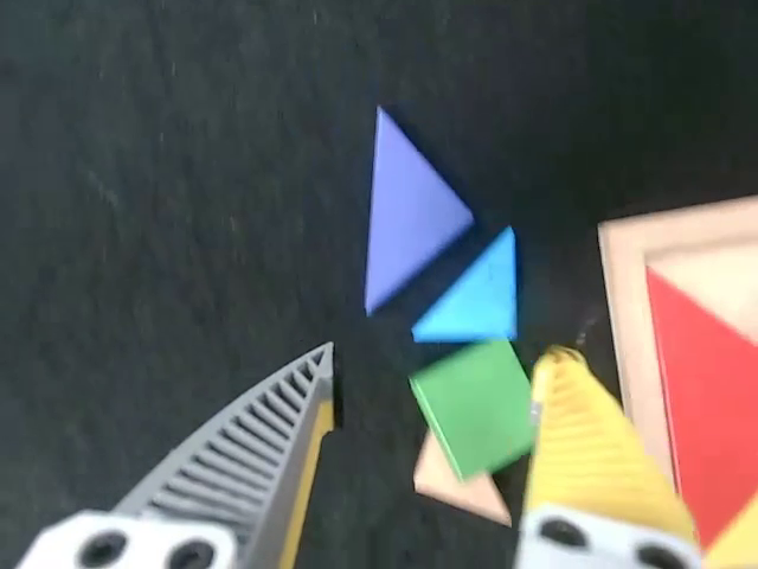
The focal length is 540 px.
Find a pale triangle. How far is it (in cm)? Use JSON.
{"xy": [477, 497], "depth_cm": 17.2}
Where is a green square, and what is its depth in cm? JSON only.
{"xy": [475, 394], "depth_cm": 16.6}
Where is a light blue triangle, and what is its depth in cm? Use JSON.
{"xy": [475, 311], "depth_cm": 17.3}
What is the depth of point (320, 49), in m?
0.183
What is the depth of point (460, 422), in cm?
16.4
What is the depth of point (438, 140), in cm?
18.0
